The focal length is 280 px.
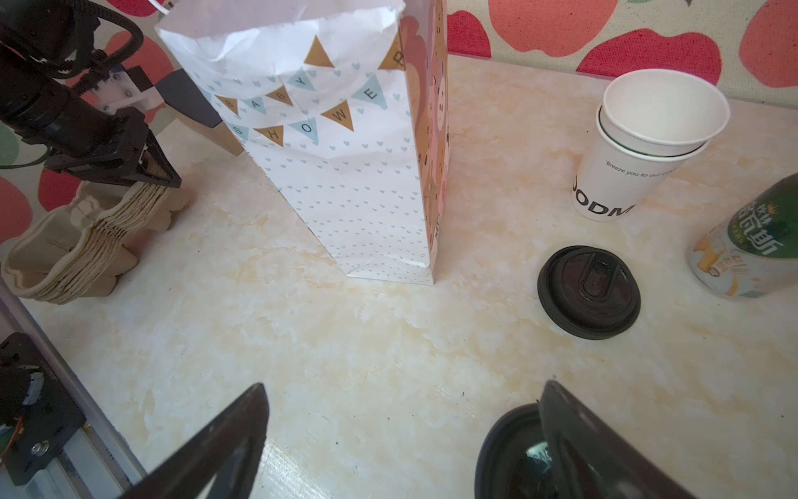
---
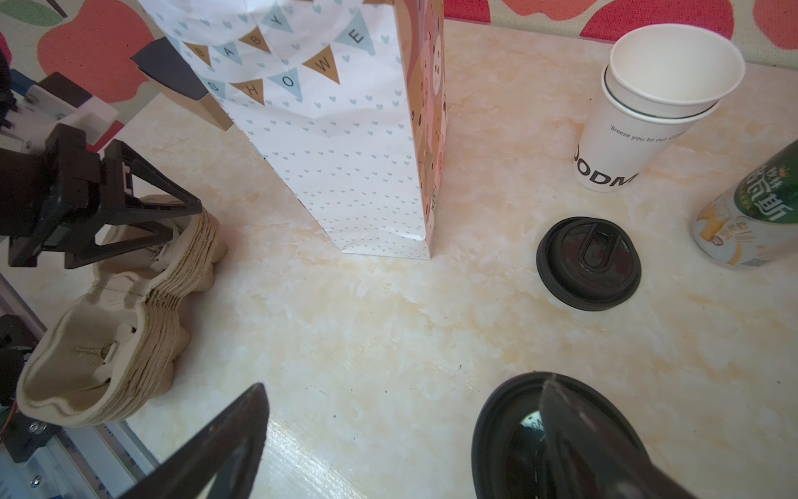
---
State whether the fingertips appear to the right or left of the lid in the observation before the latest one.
Left.
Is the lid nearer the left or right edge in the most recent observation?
Right.
